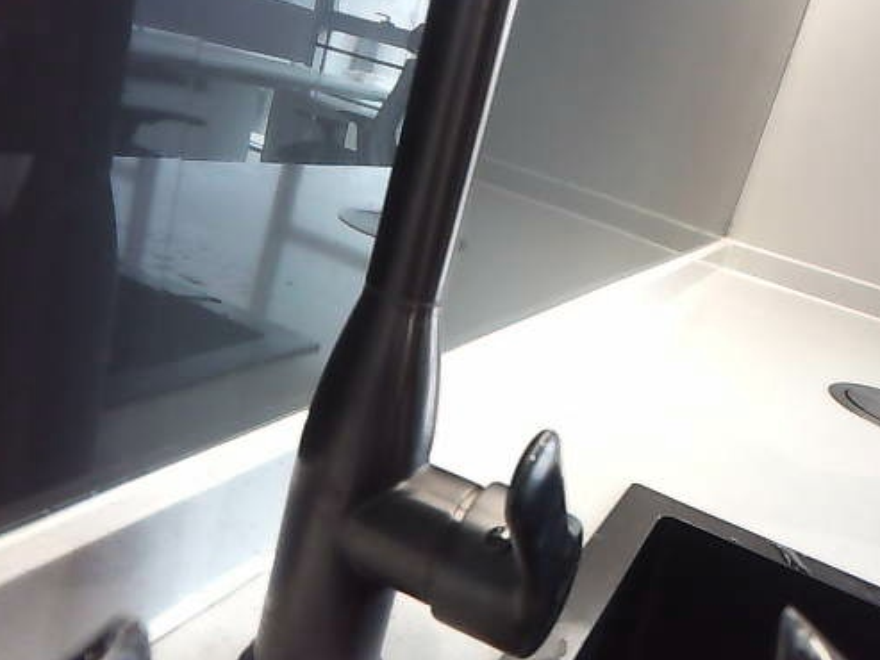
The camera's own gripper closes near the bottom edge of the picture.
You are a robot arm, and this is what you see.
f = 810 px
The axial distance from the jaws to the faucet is 115mm.
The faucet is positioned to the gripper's left.
